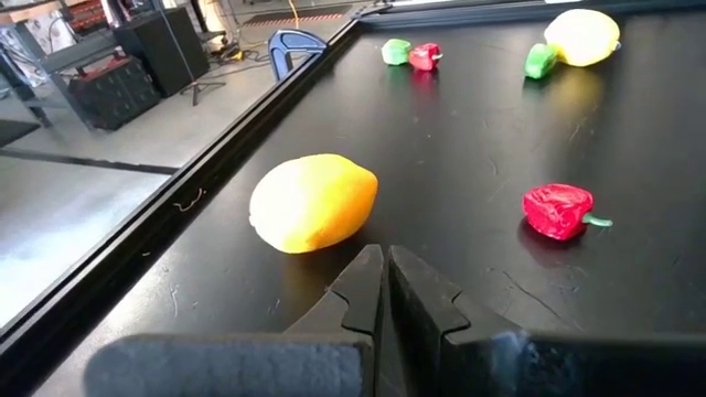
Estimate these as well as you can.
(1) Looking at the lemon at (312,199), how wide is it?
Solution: 0.055m
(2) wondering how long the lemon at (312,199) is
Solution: 0.081m
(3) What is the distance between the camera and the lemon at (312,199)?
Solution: 0.202m
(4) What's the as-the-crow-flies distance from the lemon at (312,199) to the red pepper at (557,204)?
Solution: 0.138m
